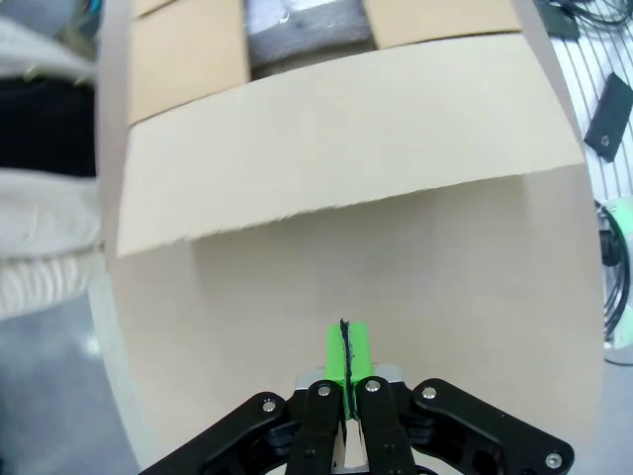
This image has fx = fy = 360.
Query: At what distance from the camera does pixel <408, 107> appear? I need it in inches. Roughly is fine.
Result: about 9 inches
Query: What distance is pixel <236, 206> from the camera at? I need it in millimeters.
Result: about 234 millimeters
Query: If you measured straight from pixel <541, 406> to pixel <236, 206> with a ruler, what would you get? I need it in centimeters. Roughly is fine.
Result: about 38 centimeters
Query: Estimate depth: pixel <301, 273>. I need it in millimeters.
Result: about 371 millimeters
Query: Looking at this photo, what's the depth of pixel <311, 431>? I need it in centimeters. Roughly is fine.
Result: about 9 centimeters
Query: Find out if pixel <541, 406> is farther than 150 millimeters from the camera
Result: yes
